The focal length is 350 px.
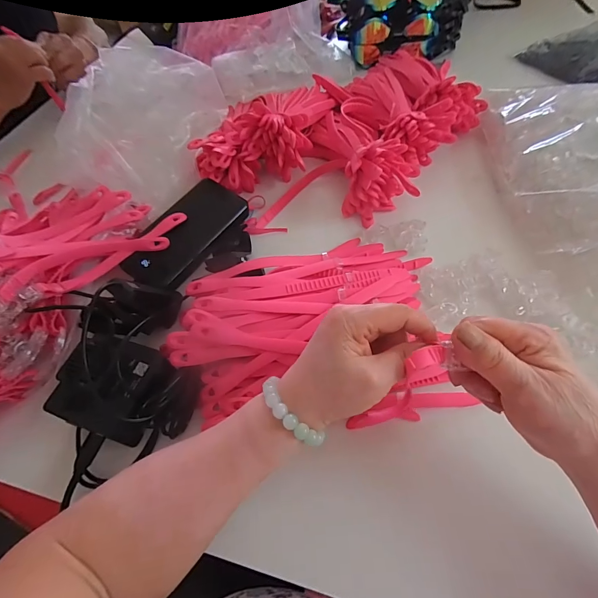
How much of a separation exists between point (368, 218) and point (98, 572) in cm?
40.8

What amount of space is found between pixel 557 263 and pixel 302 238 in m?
0.307

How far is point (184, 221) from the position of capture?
423 millimetres

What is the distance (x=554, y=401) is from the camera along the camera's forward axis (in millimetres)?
196

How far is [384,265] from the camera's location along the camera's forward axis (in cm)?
38.8

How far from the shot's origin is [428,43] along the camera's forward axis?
0.640 metres

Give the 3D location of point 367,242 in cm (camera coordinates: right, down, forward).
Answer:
(8.1, -6.7, 41.5)

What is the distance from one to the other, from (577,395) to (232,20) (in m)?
0.800

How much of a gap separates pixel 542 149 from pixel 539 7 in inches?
25.70

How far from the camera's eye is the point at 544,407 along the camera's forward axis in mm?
198

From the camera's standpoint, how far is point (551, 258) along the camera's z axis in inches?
14.76

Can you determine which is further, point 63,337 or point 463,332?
point 63,337

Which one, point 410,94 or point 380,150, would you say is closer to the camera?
point 380,150

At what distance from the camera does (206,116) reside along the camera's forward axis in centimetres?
47.6

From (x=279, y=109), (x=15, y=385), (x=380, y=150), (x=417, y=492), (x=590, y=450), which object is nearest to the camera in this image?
(x=590, y=450)

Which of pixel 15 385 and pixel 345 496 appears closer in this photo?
pixel 345 496

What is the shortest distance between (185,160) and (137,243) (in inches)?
5.47

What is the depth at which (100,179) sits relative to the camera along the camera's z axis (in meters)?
0.471

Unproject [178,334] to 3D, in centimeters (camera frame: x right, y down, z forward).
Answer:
(-10.8, 3.2, 31.5)

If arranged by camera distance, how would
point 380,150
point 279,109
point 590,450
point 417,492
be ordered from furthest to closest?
1. point 279,109
2. point 380,150
3. point 417,492
4. point 590,450

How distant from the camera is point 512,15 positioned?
31.07 inches

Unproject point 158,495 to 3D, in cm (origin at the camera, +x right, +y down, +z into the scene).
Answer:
(-9.0, 12.5, 22.5)

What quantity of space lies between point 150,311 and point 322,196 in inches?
11.82
